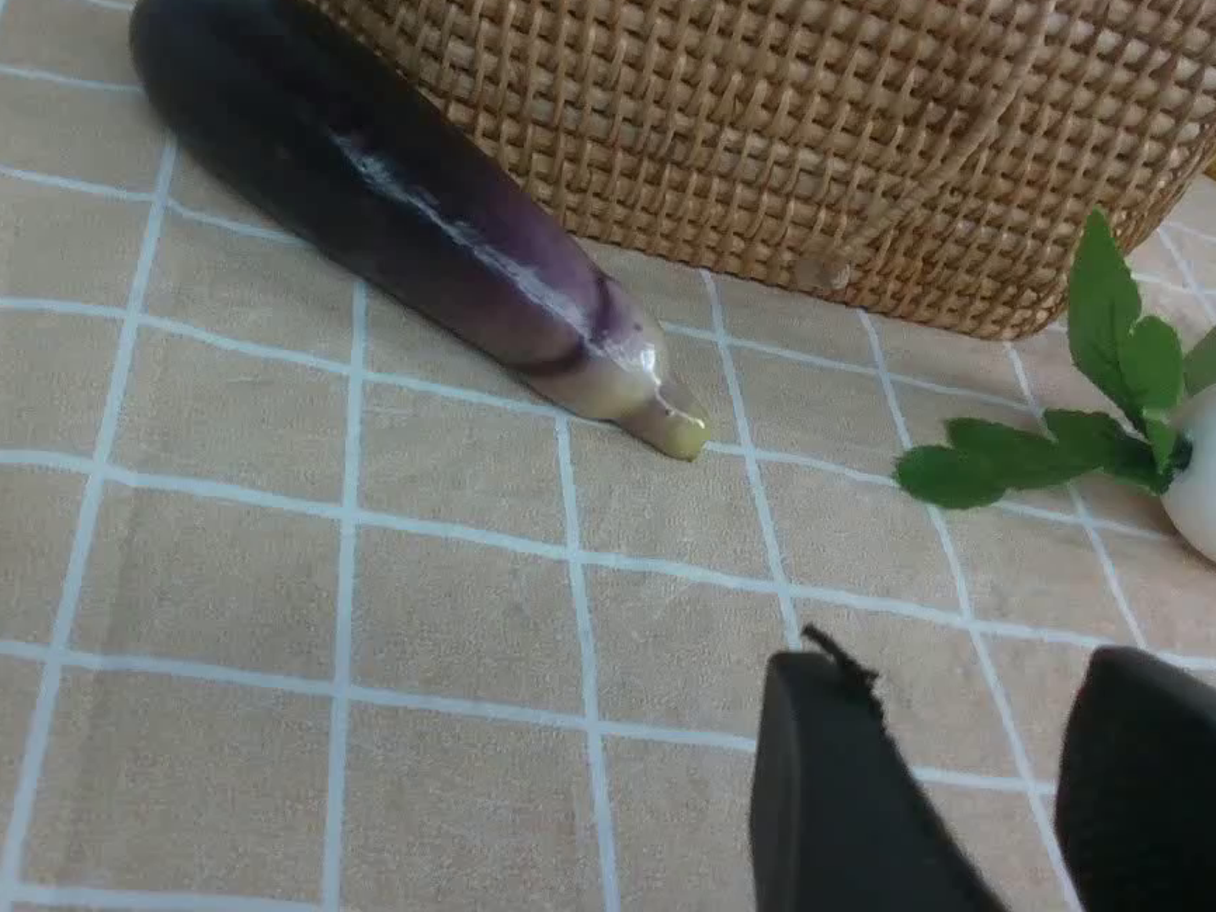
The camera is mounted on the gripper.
What gripper opening do I need for the glossy dark purple eggplant? Give it in centimetres. Number only.
=> 4.0
Next: overall length of the glossy dark purple eggplant. Give it in centimetres. Number only.
=> 15.7
